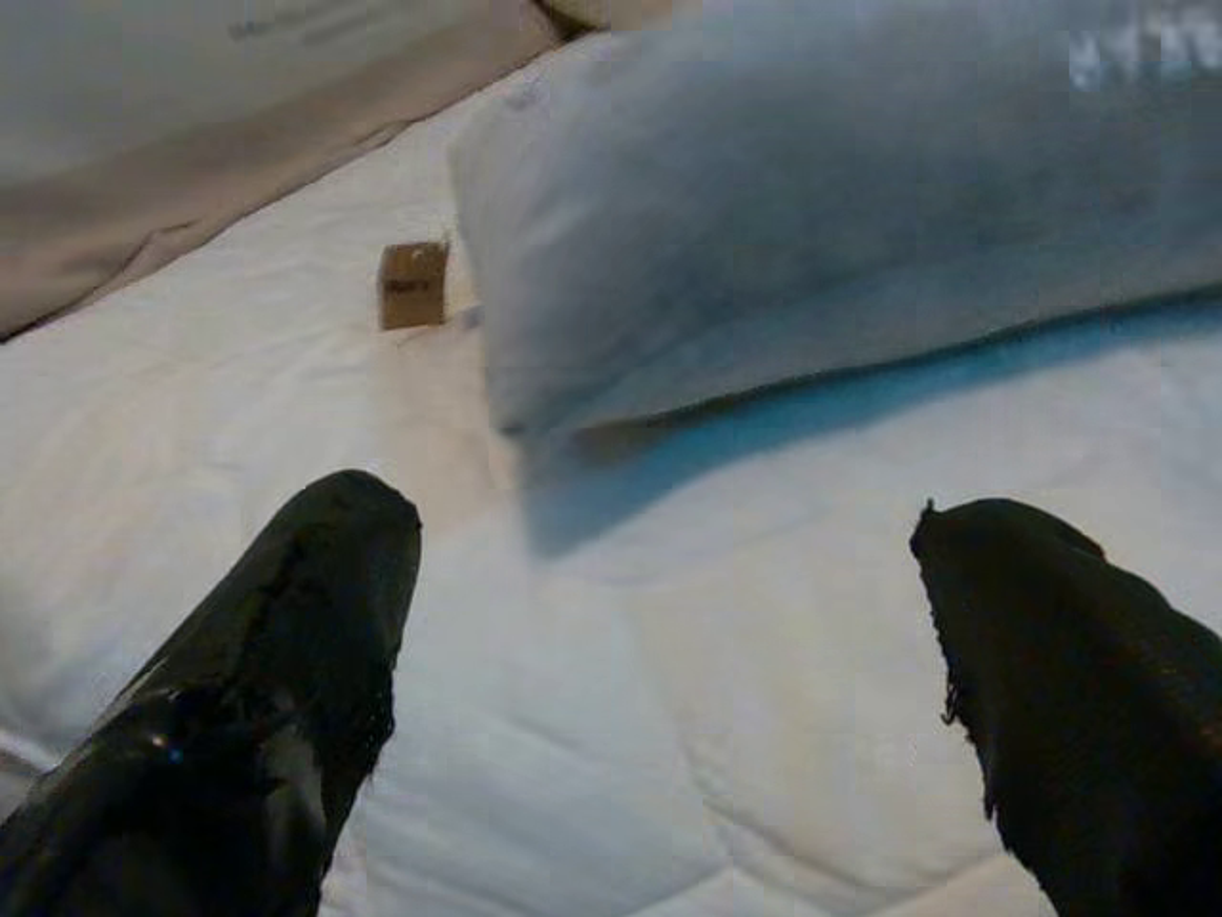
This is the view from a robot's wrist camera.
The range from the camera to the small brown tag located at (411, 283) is 17.1 inches.
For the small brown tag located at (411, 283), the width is 1.4 inches.
